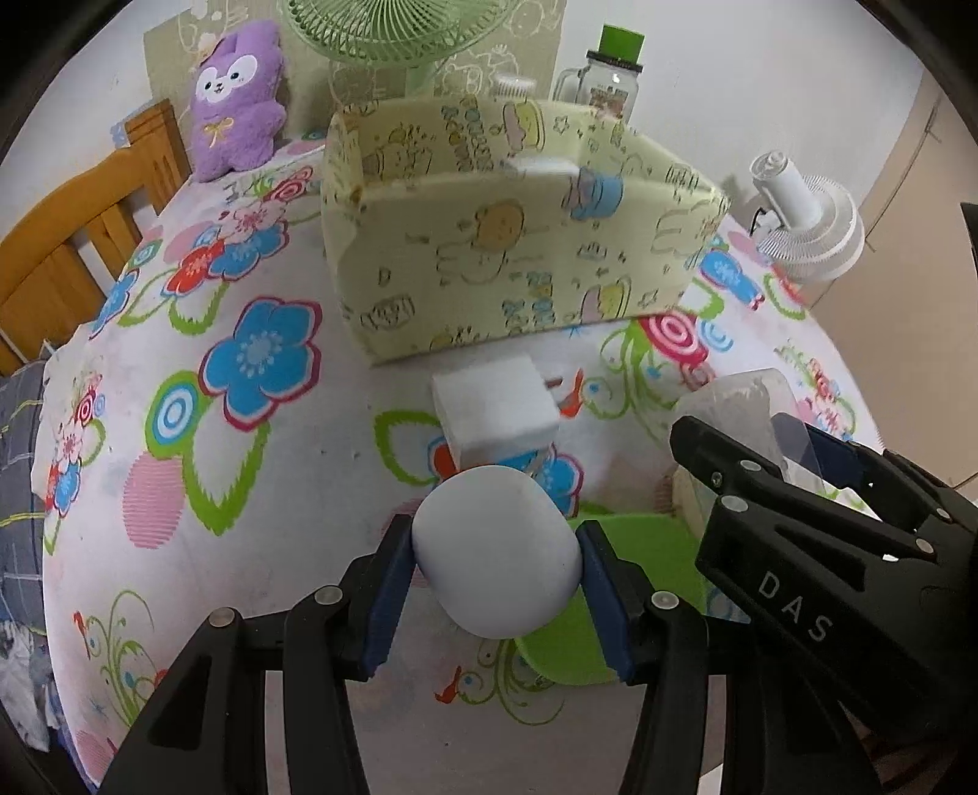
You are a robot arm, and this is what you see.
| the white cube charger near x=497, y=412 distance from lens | 0.153 m |
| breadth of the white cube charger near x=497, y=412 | 0.048 m |
